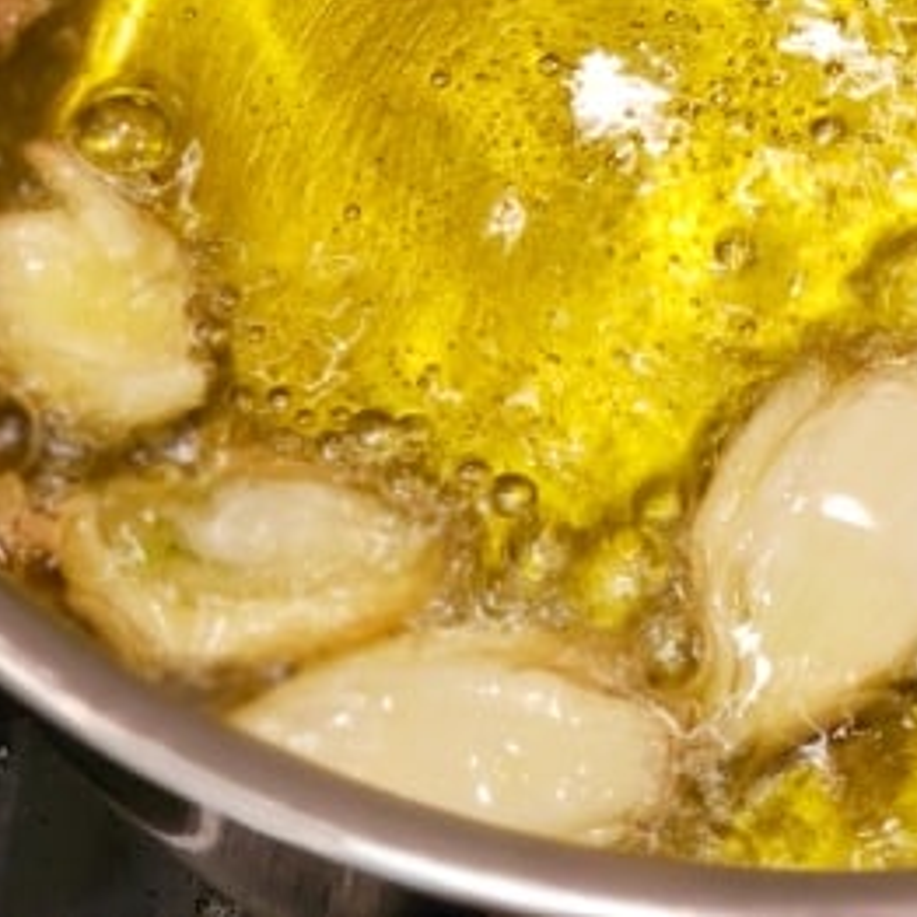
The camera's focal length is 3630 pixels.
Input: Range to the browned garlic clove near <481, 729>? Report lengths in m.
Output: 0.25 meters
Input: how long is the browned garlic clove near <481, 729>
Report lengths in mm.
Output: 30 millimeters
